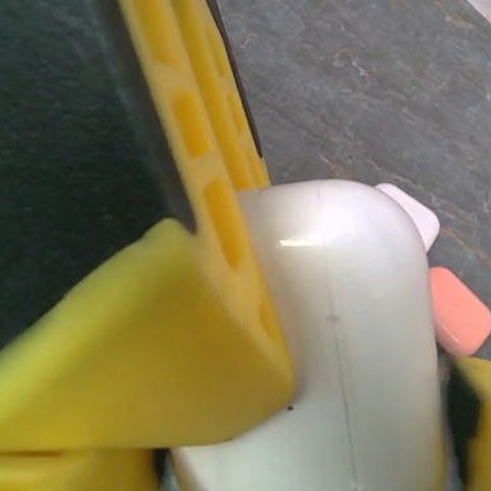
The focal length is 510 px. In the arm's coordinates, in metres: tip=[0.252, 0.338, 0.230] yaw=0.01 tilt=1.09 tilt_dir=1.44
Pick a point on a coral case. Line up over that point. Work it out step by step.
Coral case: at (461, 313)
Going straight down, the gripper lands at: (312, 381)
Offset right in the image ≈ 0.159 m
Offset up in the image ≈ 0.104 m
Image right, in the arm's axes = (cos(yaw), sin(yaw)) = (cos(0.01), sin(0.01)) = (1.000, 0.010)
Image up, in the arm's axes = (-sin(yaw), cos(yaw)) = (-0.010, 1.000)
Move = offset right × image right + offset up × image up = 0.159 × (1.000, 0.010) + 0.104 × (-0.010, 1.000) = (0.158, 0.106) m
New position = tip + move = (0.252, 0.338) + (0.158, 0.106) = (0.410, 0.444) m
Distance to move = √(0.158² + 0.106²) = 0.190 m
Lined up before the move (within 0.02 m)? 0.190 ≥ 0.02, so no
